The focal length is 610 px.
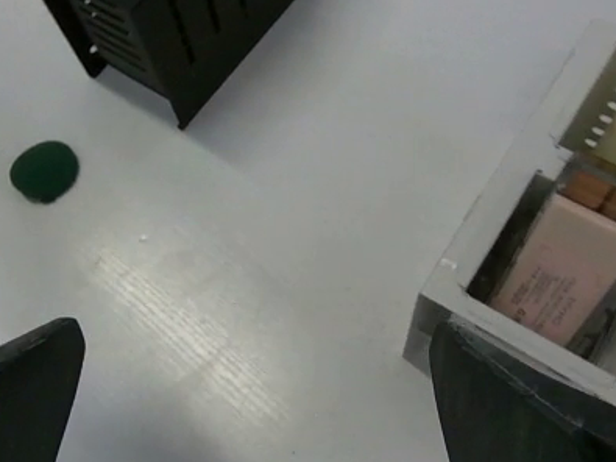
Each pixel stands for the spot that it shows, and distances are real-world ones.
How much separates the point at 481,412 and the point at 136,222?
0.38 meters

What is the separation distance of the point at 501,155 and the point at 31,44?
0.41 m

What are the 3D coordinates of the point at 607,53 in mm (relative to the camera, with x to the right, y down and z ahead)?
(156, -92, 330)

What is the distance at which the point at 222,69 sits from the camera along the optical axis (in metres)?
0.49

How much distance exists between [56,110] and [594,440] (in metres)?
0.51

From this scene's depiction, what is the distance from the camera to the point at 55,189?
468 millimetres

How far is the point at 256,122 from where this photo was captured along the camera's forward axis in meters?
0.48

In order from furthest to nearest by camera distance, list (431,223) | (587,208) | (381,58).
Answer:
(381,58) → (431,223) → (587,208)

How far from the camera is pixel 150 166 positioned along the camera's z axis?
47.5cm

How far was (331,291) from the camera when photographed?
1.383 feet

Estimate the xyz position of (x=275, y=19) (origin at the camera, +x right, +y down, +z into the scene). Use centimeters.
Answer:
(-2.8, -17.7, 51.9)

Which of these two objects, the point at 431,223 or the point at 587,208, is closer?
the point at 587,208

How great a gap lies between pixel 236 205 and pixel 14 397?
34.8cm

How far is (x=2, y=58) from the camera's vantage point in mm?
533

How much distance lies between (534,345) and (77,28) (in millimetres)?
401

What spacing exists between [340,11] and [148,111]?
182mm

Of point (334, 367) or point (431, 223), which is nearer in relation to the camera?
point (334, 367)

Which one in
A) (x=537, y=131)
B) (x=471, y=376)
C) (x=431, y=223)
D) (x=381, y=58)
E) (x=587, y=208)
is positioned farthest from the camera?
(x=381, y=58)

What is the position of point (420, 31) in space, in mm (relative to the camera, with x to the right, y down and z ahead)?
(91, -161, 509)

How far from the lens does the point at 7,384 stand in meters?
0.11

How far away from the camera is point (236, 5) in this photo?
0.46m

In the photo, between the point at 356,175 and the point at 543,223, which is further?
the point at 356,175

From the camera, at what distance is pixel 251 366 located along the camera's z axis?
1.322ft
